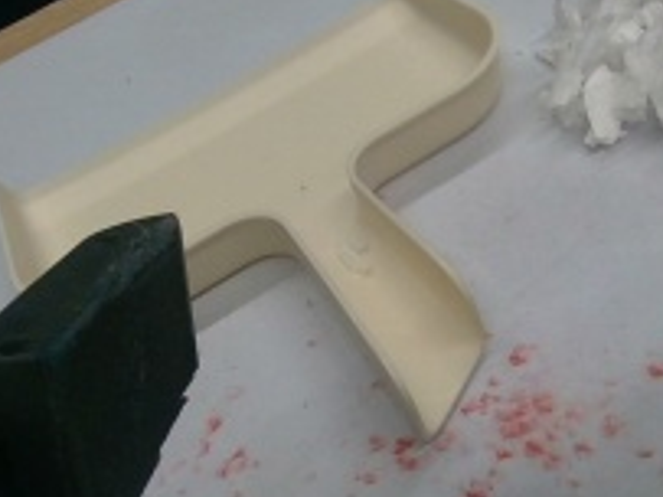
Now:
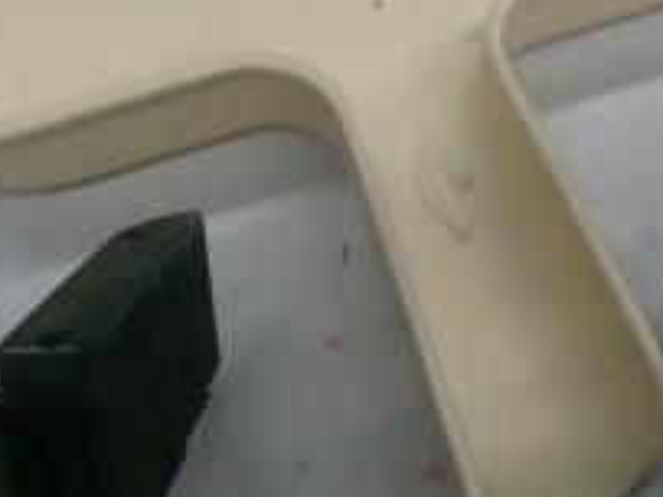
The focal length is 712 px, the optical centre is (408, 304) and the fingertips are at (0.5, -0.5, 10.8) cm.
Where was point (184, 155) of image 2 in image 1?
[218, 285]
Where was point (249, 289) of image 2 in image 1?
[259, 336]
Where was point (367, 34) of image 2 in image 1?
[300, 201]
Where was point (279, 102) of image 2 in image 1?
[260, 241]
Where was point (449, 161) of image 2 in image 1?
[352, 243]
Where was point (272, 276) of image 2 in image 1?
[269, 326]
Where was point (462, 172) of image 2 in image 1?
[360, 246]
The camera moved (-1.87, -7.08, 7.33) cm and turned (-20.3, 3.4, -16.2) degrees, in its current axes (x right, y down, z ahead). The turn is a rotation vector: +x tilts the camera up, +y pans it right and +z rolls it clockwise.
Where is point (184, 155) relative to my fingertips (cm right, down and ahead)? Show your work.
Match in image 1: (218, 285)
Lens distortion: small
With the camera's turn undone = (218, 285) rotated by (20.3, -3.4, 16.2) degrees = (205, -48)
Shift in y = -48 − 155 = -203 px
Pixels from centre = -48 − 304 = -352 px
Depth = (focal length × move down − pixels from centre × move ahead) / shift = (712 × (-7.08) − (-352) × 7.33) / (-203) = (-5040.96 − (-2580.16)) / (-203) = -2460.8 / (-203) = 12.1 cm
Right of the camera = (x − centre x) × depth / focal length = (184 − 408) × 12.1 / 712 = -3.8 cm
Down from the camera = (y − centre y) × depth / focal length = (155 − 304) × 12.1 / 712 = -2.5 cm
Offset = (right, down, depth) − fingertips = (-3.8, -2.5, 12.1) − (0.5, -0.5, 10.8) = (-4.3, -2.0, 1.3) cm
If I closed now, would that point be between the fingertips? no
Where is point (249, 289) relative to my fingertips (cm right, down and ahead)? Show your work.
Match in image 1: (259, 336)
Lens distortion: small
With the camera's turn undone = (259, 336) rotated by (20.3, -3.4, 16.2) degrees = (238, 24)
Shift in y = 24 − 289 = -265 px
Pixels from centre = 24 − 304 = -280 px
Depth = (focal length × move down − pixels from centre × move ahead) / shift = (712 × (-7.08) − (-280) × 7.33) / (-265) = (-5040.96 − (-2052.4)) / (-265) = -2988.56 / (-265) = 11.3 cm
Right of the camera = (x − centre x) × depth / focal length = (249 − 408) × 11.3 / 712 = -2.5 cm
Down from the camera = (y − centre y) × depth / focal length = (289 − 304) × 11.3 / 712 = -0.2 cm
Offset = (right, down, depth) − fingertips = (-2.5, -0.2, 11.3) − (0.5, -0.5, 10.8) = (-3.0, 0.3, 0.5) cm
If I closed now, would that point be between the fingertips? maybe
